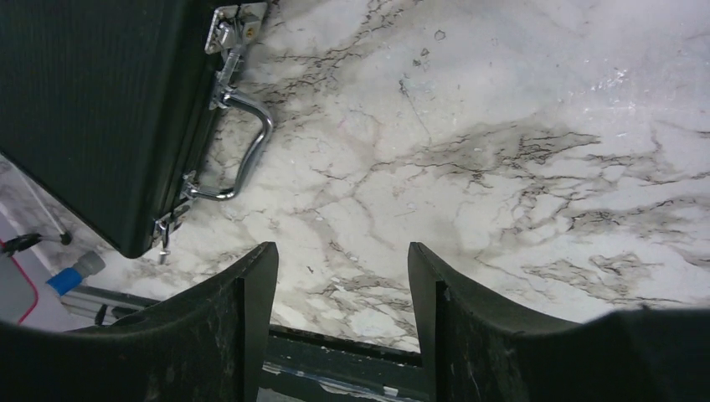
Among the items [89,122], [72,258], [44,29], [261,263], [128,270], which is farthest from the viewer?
[72,258]

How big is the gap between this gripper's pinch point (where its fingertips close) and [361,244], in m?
0.152

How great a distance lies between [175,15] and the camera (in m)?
0.179

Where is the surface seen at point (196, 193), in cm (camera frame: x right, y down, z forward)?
(-13.6, -0.8, 30.7)

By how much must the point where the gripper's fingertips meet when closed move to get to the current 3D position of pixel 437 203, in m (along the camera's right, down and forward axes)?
(0.061, -0.019, 0.102)

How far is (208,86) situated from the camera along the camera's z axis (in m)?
0.230

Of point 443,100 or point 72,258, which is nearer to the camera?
point 443,100

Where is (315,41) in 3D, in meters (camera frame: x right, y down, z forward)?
(-0.026, -0.100, 0.225)

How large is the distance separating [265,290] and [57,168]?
0.959ft

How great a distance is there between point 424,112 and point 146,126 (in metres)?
0.176

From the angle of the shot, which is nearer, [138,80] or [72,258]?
[138,80]

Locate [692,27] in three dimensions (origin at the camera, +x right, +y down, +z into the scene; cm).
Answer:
(14.4, -7.5, 15.5)

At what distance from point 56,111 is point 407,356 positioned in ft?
1.179

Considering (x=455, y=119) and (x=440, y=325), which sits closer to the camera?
(x=440, y=325)

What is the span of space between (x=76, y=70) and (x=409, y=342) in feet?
1.105

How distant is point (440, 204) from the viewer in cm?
25.1

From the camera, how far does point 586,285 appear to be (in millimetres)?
239

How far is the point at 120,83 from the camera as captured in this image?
0.221 metres

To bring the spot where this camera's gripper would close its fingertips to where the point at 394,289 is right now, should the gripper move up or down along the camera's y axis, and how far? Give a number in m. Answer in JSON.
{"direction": "down", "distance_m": 0.055}

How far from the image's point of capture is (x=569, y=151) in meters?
0.200

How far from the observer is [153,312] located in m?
0.080

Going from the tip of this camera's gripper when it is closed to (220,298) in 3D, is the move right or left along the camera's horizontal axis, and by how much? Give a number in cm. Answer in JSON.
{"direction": "left", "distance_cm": 2.8}

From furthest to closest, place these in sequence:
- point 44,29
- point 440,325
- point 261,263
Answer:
point 44,29 > point 261,263 > point 440,325

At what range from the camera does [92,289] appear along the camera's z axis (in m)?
0.602

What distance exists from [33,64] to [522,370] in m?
0.338

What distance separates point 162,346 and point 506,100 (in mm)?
197

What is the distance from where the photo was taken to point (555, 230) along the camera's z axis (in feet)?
0.746
